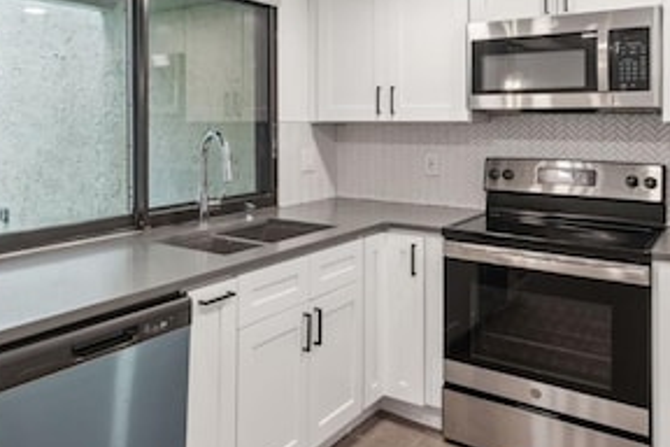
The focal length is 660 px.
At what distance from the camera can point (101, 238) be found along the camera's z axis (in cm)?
251

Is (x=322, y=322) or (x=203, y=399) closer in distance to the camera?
(x=203, y=399)

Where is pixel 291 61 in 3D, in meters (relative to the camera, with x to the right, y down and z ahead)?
(-0.24, -0.89, 3.53)

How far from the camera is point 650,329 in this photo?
255 centimetres

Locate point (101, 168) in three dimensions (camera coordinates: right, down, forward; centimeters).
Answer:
(-94, -22, 255)

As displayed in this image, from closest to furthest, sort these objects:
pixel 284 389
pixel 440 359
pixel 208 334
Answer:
1. pixel 208 334
2. pixel 284 389
3. pixel 440 359

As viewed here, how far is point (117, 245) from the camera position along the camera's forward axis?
2.41 meters

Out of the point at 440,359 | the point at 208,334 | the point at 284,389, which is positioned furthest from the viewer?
the point at 440,359

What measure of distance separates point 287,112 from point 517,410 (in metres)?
1.78

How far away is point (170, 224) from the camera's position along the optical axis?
2.86m

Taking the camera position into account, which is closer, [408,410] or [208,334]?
[208,334]

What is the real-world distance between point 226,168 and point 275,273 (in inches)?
29.0

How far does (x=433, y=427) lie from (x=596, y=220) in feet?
3.82

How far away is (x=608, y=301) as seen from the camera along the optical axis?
2.59 m

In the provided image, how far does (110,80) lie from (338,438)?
5.85 feet

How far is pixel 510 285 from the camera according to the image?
2.79 metres

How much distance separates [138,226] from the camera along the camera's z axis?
270 centimetres

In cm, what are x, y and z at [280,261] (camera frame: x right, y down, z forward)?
(-21, 12, 239)

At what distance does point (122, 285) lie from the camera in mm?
1868

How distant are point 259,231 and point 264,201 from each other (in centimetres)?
61

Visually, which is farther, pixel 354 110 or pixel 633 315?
pixel 354 110

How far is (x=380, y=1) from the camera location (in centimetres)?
333

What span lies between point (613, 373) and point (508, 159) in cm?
111
